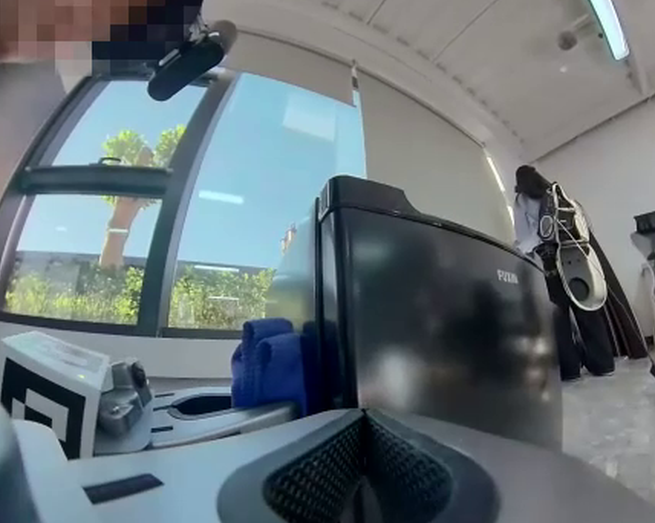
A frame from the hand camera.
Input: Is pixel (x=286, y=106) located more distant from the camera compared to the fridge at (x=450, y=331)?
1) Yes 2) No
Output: 1
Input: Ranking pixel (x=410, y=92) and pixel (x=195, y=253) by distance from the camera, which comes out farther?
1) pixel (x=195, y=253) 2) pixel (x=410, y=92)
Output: 2
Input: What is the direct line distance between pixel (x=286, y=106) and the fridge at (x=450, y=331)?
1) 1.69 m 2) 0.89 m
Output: 1
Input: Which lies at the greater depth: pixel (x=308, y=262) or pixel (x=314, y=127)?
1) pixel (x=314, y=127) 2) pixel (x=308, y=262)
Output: 1
